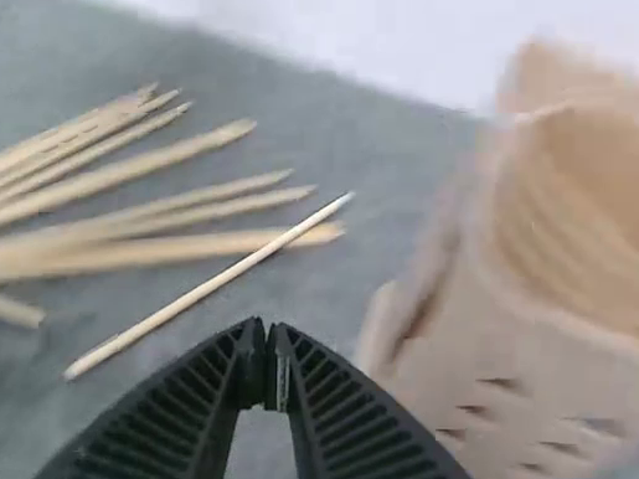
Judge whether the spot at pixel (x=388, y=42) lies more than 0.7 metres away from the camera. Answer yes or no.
no

